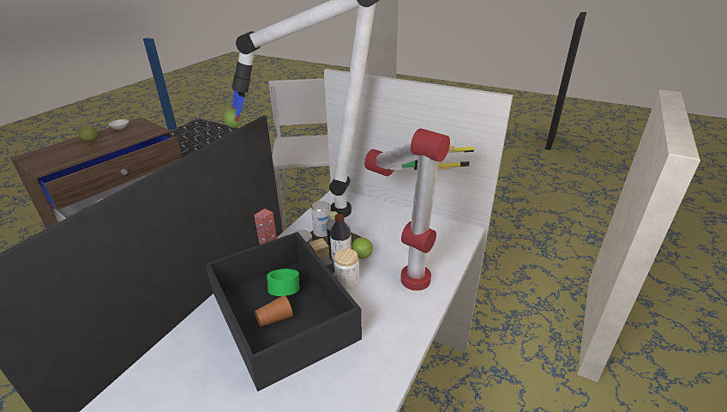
**Which object lies further away from the lens, the spot at (416, 136) or the bottle at (339, 235)? Reply in plain English.**
The bottle at (339, 235) is the farther one.

**Depth reading at the jar at (346, 267), in m? Reply in plain English.**
1.31 metres, roughly.

**Check whether the distance from the camera to the cube at (320, 247) exceeds 0.63 metres.**
Yes

**Guess how far the cup at (274, 312) is from the lens. I need it in m. Reply in plain English.**
Somewhere near 1.20 metres.

**Please tell me whether the spot at (384, 142) or the spot at (465, 319) is farther from the camera. Reply in plain English.**
The spot at (465, 319), it's more distant.

**How far does the camera sit from the spot at (344, 242), in m? Reply in plain English.**
It's about 1.39 metres away.

**How much distance lies between the bottle at (339, 235) and the jar at (346, 267), point to point, in m? Reply in plain English.**
That's roughly 0.12 metres.

**Checking: how far is the cup at (274, 312) from the cube at (320, 247), in m? Reply in plain English.**
Best guess: 0.31 metres.

